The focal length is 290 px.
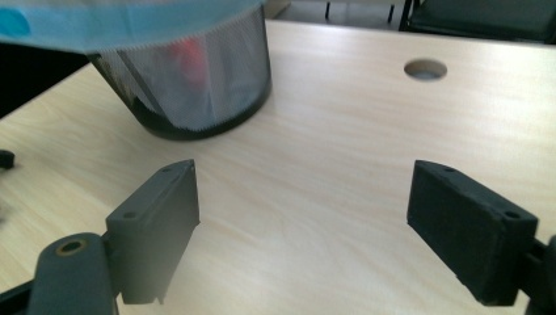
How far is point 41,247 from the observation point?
276 millimetres

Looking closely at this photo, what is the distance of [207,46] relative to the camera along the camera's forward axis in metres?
0.261

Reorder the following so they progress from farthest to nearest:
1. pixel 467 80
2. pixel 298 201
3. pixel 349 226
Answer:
pixel 467 80, pixel 298 201, pixel 349 226

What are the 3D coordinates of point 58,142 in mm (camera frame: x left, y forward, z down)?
(298, 385, -20)

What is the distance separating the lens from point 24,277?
10.09 inches

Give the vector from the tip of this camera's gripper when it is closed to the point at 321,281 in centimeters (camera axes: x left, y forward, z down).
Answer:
(-2.4, 10.0, 8.6)

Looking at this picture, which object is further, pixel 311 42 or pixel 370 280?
pixel 311 42

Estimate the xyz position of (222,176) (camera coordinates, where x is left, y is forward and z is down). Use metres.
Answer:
(0.057, 0.296, 0.020)

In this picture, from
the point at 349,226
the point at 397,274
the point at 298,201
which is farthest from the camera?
the point at 298,201

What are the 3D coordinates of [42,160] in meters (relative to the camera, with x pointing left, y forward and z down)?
(0.304, 0.365, 0.005)

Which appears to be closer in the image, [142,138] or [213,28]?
[213,28]

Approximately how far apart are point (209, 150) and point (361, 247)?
0.631 ft

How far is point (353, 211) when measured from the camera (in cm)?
24.5

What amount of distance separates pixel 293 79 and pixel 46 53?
1.218 metres

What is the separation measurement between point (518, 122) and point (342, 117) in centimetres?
17.1

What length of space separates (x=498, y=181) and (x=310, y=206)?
163 mm

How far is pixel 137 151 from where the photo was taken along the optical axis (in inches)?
13.57

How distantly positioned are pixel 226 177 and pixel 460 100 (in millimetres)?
270

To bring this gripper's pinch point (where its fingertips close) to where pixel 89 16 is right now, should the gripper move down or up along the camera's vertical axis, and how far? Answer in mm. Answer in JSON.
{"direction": "up", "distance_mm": 107}

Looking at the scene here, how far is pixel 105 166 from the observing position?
338 mm

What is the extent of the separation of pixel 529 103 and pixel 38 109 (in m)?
0.663

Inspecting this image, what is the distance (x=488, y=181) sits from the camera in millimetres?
244

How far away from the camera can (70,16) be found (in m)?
0.202

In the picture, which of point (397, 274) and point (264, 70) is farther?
point (264, 70)

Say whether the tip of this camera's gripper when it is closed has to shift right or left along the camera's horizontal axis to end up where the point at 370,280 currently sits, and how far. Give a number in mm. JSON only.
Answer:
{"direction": "right", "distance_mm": 59}

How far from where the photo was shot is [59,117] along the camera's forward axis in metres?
0.428

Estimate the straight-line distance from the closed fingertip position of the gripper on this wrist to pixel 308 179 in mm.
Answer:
165
